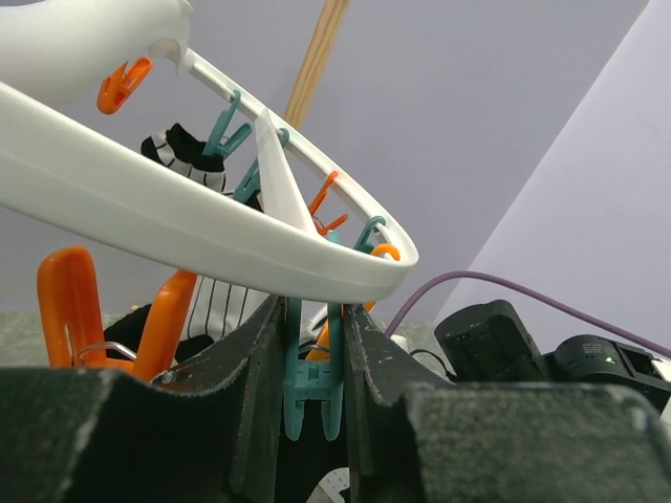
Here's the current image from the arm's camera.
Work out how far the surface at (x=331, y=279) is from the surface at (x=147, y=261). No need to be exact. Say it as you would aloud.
Six hundred three millimetres.

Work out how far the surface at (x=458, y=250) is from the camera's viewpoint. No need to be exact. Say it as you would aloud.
Nine hundred eighty-six millimetres.

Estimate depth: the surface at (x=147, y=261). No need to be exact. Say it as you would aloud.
Six hundred thirty-seven millimetres.

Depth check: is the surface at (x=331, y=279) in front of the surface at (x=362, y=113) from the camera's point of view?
Yes.

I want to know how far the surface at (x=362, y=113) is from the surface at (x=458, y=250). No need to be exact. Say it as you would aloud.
Four hundred sixty-seven millimetres.

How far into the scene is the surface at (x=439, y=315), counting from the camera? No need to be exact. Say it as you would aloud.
One thousand one hundred eight millimetres.

